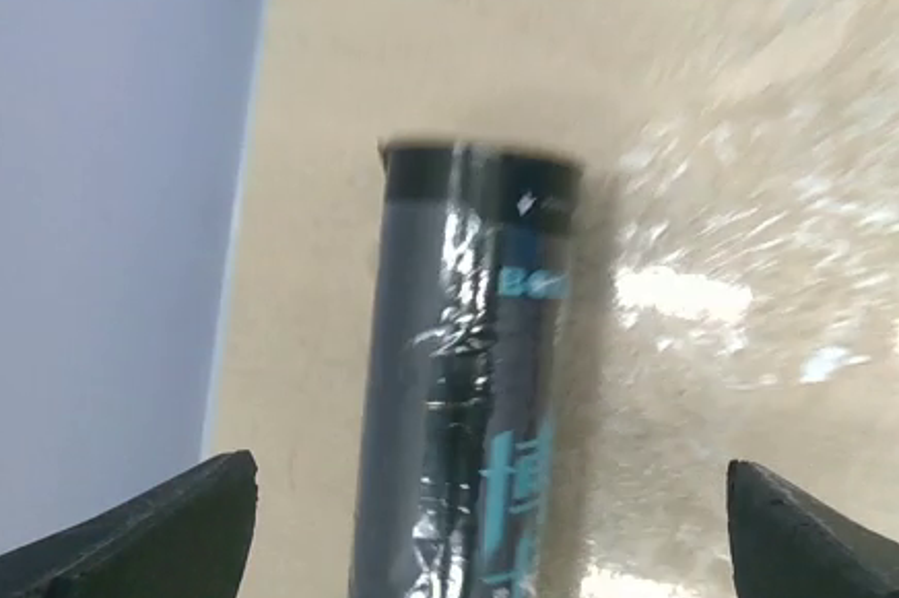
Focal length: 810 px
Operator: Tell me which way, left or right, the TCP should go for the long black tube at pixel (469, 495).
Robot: left
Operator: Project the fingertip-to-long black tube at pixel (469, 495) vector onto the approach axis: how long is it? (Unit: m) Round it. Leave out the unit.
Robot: 0.05
